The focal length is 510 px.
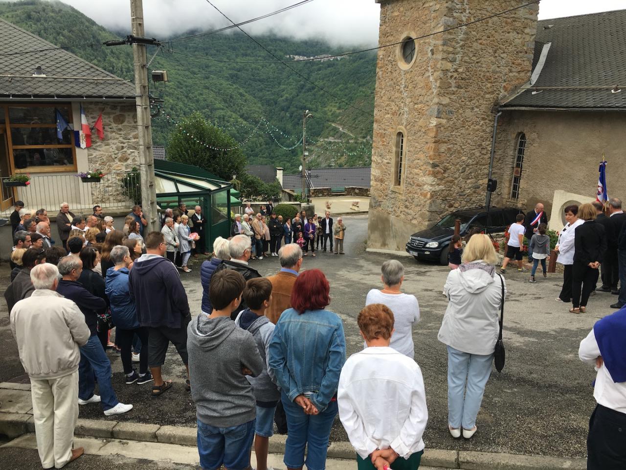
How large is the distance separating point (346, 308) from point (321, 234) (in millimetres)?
8825

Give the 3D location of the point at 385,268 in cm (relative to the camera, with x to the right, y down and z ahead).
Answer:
(57, 26, 397)

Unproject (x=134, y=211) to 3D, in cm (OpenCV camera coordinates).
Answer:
(-396, -51, 1123)

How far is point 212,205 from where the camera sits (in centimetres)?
1440

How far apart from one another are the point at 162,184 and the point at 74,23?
44.0 m

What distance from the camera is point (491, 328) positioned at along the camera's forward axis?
4.04 meters

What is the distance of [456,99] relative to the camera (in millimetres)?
16812

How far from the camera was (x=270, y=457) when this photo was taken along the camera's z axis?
4285 mm

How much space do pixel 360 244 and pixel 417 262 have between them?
22.7 ft

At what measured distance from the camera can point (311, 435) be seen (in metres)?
3.47

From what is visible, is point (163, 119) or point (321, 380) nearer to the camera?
point (321, 380)

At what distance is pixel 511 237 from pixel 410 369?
9.97m

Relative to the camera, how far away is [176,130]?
36.5m

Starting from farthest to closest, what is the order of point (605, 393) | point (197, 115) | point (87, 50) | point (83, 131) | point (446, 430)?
point (87, 50) → point (197, 115) → point (83, 131) → point (446, 430) → point (605, 393)

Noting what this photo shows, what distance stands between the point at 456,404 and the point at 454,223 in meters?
12.6

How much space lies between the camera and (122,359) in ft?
18.0

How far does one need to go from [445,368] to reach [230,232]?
36.3ft

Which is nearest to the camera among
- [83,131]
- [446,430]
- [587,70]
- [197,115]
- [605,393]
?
[605,393]

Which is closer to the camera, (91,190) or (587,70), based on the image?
(91,190)

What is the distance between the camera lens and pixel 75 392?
4203 mm

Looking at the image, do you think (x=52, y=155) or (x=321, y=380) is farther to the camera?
(x=52, y=155)

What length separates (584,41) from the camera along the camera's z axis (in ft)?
60.4

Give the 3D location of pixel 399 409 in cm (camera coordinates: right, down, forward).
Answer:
(47, 94, 274)
